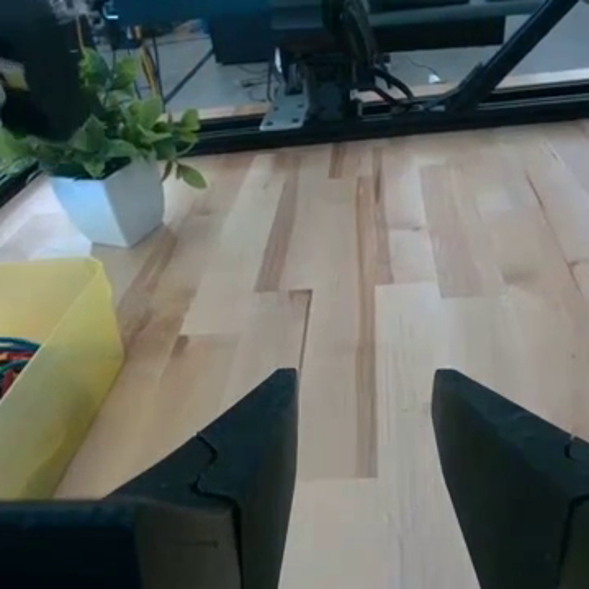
**What's the sideways correction so the jaws line up with the bin near x=38, y=377? Tell me briefly.**
Should be 144 mm left.

**I need the approach-axis distance from the fingertips to the bin near x=38, y=377. Tell me briefly.**
Roughly 125 mm.

